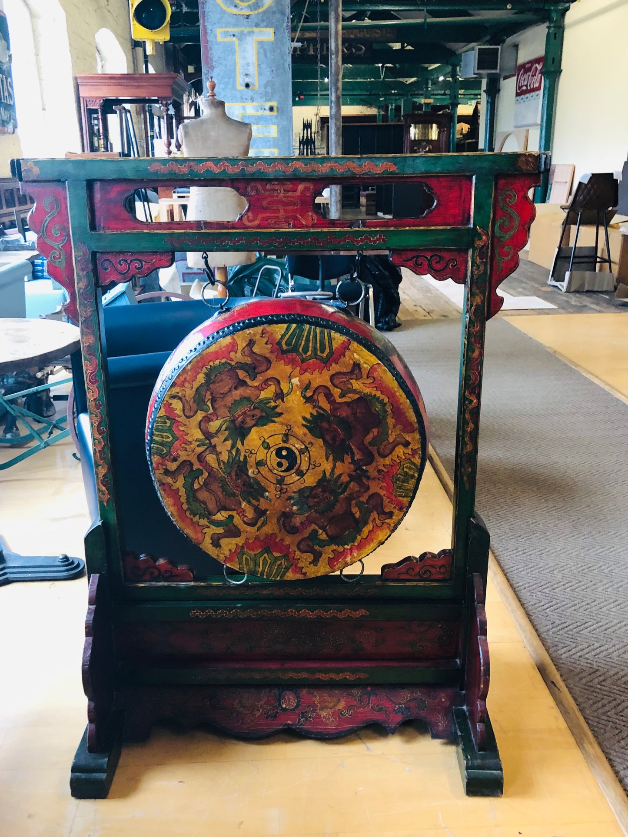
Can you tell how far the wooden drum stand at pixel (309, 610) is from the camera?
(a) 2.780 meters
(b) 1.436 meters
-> (a)
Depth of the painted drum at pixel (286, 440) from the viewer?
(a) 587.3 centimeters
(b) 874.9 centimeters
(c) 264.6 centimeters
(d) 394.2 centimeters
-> (c)
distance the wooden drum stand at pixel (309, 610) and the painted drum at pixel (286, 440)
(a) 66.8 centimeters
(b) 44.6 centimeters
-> (b)
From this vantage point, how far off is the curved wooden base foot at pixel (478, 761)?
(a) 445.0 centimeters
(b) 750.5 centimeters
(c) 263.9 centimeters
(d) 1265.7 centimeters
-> (c)
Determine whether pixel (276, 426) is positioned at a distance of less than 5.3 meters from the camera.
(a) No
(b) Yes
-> (b)
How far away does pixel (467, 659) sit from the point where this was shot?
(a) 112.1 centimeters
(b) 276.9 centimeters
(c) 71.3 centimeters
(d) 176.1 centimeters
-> (b)
